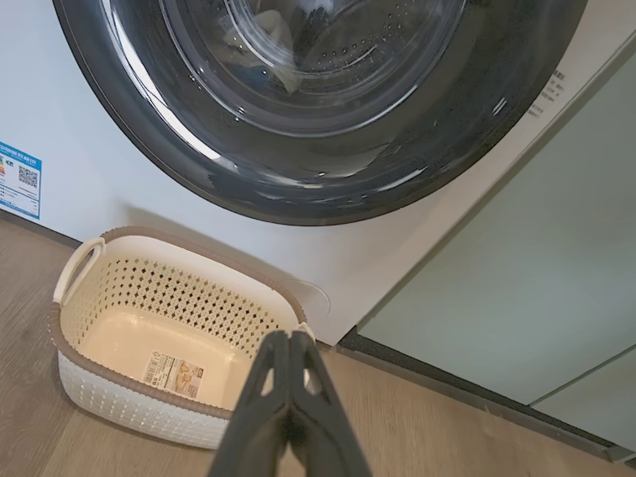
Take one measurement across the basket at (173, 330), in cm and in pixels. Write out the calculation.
Actual span ≈ 24.6 cm
Edges: (134, 429), (205, 252)
Span in pixels = √((205 - 134)² + (429 - 252)²) = 191 px
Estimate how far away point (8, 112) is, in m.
0.499
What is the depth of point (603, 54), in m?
0.393
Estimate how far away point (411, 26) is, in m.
0.404
